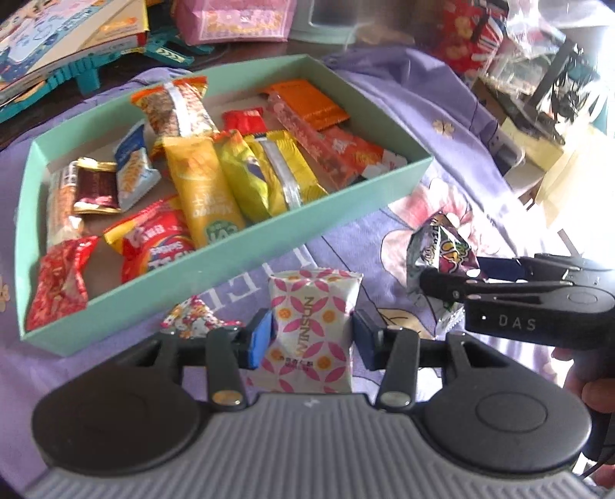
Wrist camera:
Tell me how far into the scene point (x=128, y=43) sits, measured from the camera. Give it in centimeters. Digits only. 29.2
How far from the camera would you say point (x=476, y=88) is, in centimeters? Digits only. 54.9
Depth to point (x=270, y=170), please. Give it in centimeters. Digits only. 25.1
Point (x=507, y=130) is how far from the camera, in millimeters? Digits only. 446
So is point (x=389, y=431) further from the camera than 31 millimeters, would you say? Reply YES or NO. YES
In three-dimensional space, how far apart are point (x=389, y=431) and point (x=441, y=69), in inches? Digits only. 23.8
